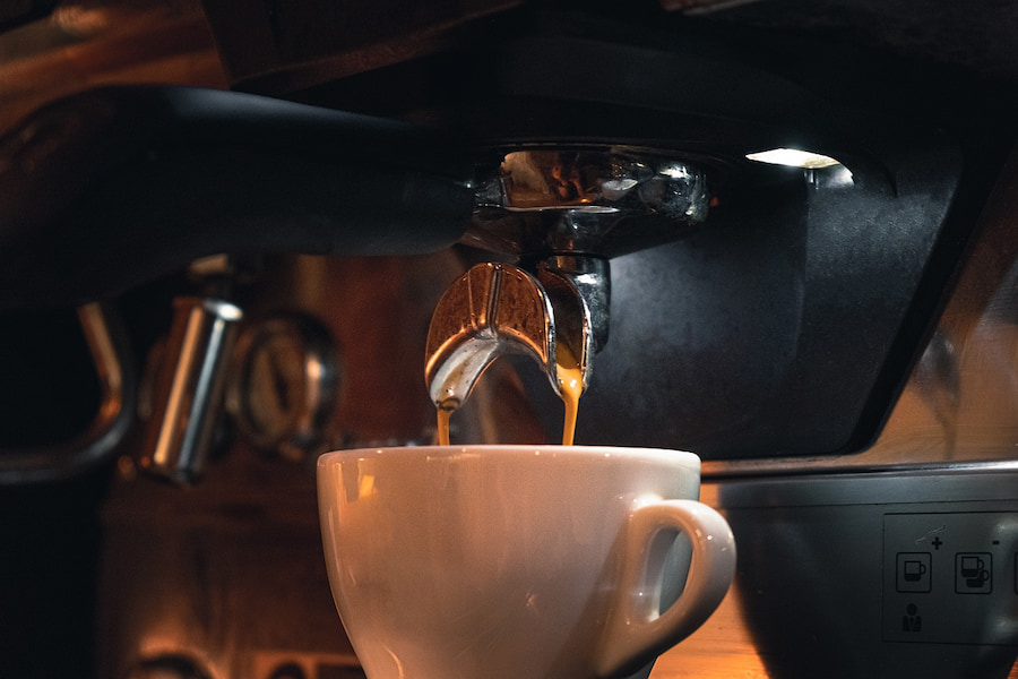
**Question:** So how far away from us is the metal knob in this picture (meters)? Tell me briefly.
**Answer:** I'd say 0.651 m.

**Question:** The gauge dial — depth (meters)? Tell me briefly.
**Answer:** Somewhere near 0.649 m.

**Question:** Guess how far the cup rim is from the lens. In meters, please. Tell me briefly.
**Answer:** That's 0.405 m.

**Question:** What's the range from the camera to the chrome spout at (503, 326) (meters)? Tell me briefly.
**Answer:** Maybe 0.449 m.

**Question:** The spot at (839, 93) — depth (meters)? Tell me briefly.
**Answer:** 0.421 m from the camera.

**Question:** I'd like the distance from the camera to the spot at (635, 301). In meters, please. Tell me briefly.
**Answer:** Maybe 0.517 m.

